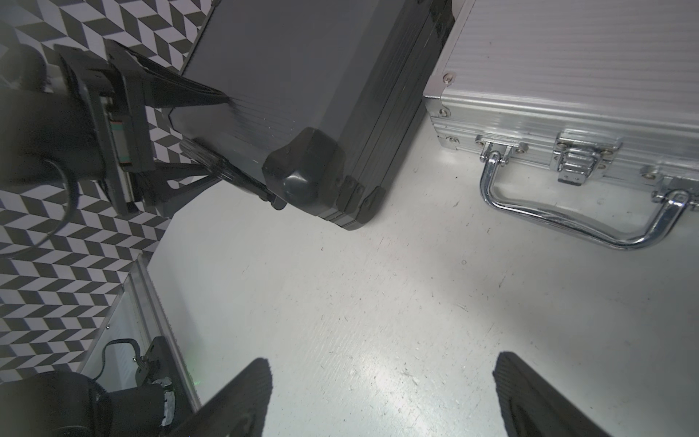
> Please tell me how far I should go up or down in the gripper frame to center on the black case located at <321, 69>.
up 102mm
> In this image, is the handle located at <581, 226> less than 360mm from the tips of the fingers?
yes
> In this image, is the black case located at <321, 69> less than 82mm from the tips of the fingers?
no
